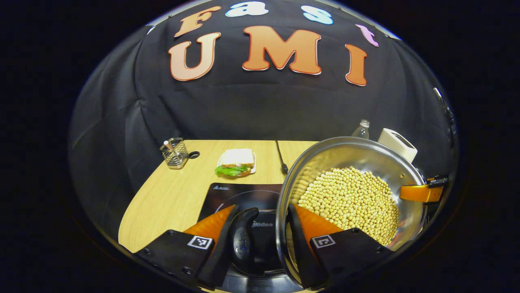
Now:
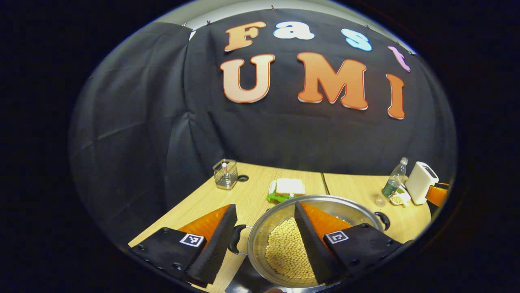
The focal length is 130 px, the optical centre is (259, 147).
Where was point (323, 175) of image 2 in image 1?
[277, 142]
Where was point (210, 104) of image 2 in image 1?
[160, 87]
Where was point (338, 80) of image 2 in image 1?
[286, 48]
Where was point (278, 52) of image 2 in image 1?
[226, 29]
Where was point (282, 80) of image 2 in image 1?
[226, 53]
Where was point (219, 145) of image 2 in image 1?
[174, 126]
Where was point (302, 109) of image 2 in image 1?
[249, 79]
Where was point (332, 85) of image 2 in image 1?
[279, 52]
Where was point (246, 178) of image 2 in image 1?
[197, 154]
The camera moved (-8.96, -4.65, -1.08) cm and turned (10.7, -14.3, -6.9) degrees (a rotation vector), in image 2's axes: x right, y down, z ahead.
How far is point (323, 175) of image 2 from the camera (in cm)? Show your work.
Match in image 1: (277, 142)
Lens distortion: too large to triangulate
Depth: about 61.0 cm
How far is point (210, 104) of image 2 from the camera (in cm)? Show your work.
Match in image 1: (160, 87)
Lens distortion: too large to triangulate
Depth: about 76.6 cm
